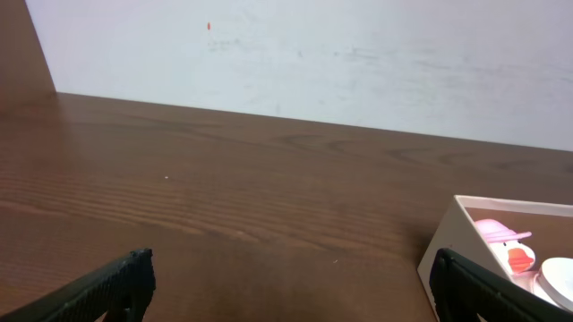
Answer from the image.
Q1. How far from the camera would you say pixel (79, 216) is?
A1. Looks like 32.7 centimetres.

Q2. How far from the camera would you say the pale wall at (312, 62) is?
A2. Looks like 55.3 centimetres.

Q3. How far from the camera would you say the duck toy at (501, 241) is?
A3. Looks like 23.0 centimetres.

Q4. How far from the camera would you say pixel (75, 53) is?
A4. Looks like 58.5 centimetres.

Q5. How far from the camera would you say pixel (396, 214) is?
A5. Looks like 38.4 centimetres.

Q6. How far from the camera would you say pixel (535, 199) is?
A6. Looks like 44.3 centimetres.

